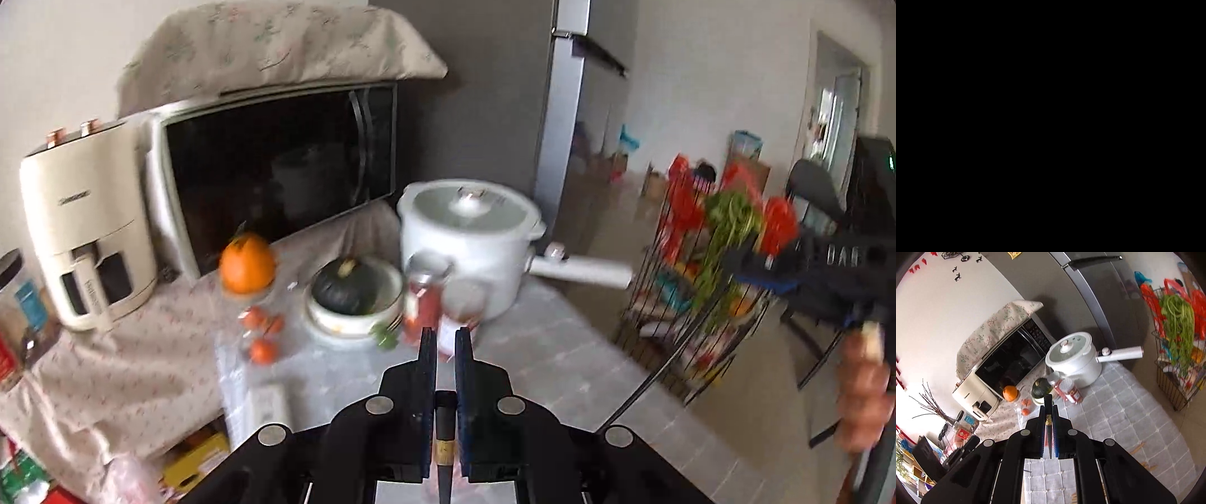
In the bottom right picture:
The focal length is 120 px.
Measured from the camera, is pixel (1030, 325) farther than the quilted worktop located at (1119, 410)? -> Yes
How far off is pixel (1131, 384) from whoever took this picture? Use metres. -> 0.401
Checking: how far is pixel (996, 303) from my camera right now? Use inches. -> 29.3
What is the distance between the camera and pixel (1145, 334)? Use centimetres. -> 80.6
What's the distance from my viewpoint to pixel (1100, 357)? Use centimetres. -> 45.9
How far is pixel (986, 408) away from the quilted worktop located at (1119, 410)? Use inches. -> 29.1
